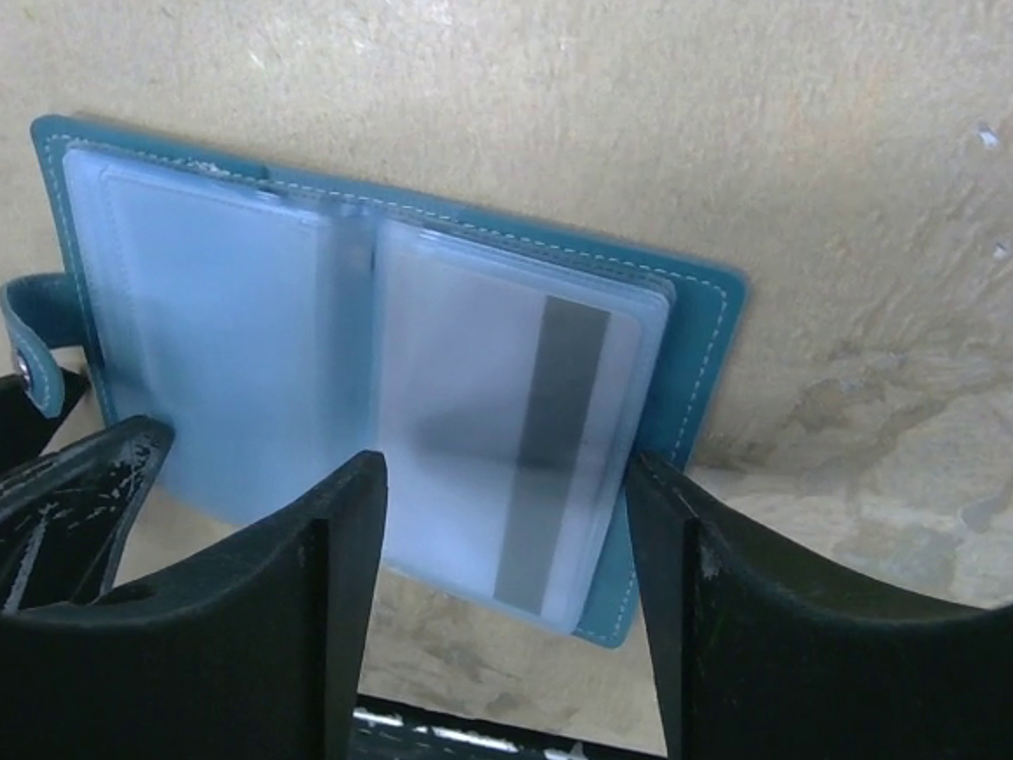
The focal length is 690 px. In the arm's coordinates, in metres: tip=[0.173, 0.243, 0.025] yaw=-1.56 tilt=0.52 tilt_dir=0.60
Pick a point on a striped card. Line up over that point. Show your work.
Striped card: at (544, 428)
Going straight down, the gripper lands at: (512, 455)
Gap right in the picture ≈ 0.007 m
Gap up in the picture ≈ 0.007 m
Picture right, in the arm's axes = (cos(yaw), sin(yaw)) = (cos(-1.56), sin(-1.56)) = (0.011, -1.000)
Picture up, in the arm's axes = (-sin(yaw), cos(yaw)) = (1.000, 0.011)
Move = gap right × picture right + gap up × picture up = 0.007 × (0.011, -1.000) + 0.007 × (1.000, 0.011) = (0.007, -0.007) m
Target = tip + move = (0.173, 0.243) + (0.007, -0.007) = (0.180, 0.236) m
Distance to move = √(0.007² + (-0.007)²) = 0.010 m
Lined up before the move (within 0.02 m)? 0.010 < 0.02, so yes
